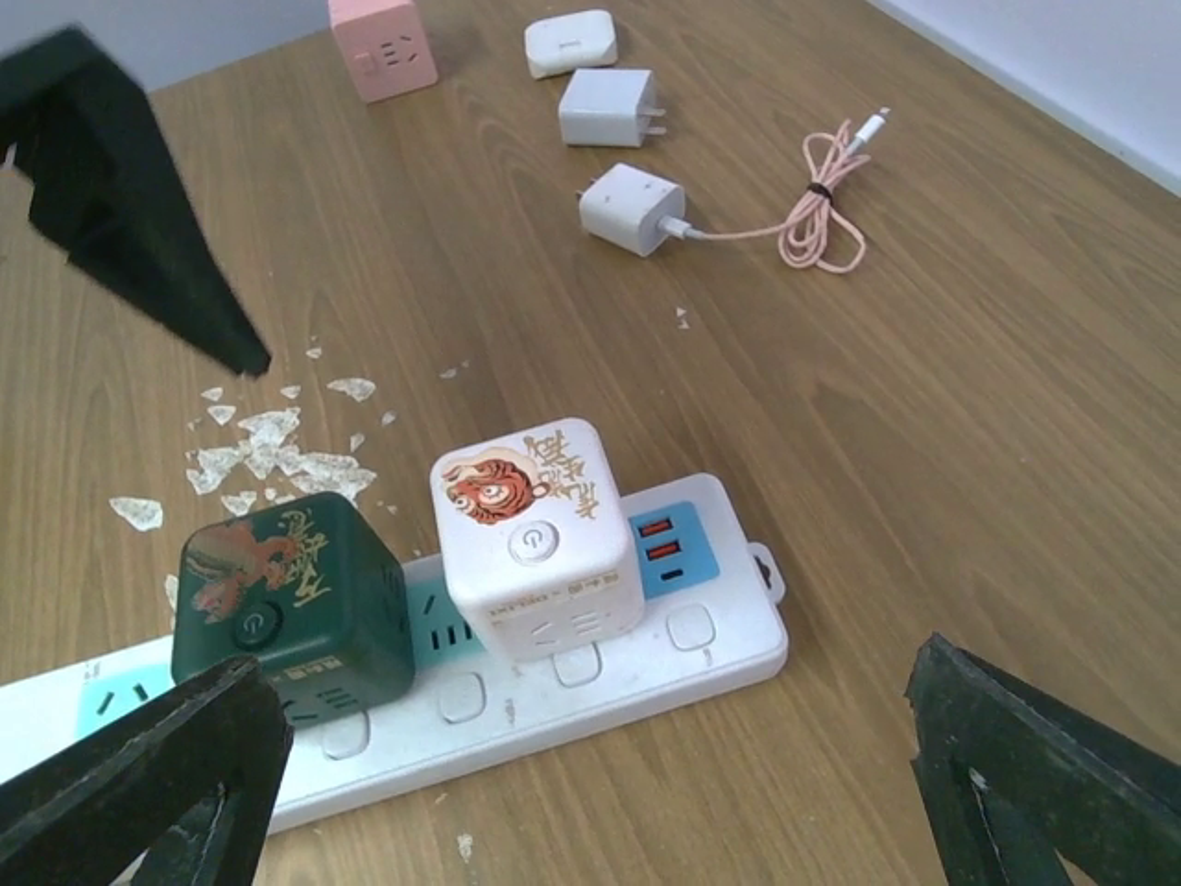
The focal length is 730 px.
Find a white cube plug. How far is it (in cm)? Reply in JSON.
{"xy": [537, 536], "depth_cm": 21.2}
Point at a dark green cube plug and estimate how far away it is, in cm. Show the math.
Position in the image: (292, 595)
Endpoints: (172, 647), (405, 586)
Size in the image = sqrt((405 - 172)^2 + (647 - 586)^2) = 241 px
Real size ≈ 7.6 cm
Distance from the camera = focal length * real size / size in the image = 730 * 7.6 / 241 = 23.0 cm
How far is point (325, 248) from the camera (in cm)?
44.7
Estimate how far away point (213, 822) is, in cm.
8.1
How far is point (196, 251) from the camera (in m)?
0.184
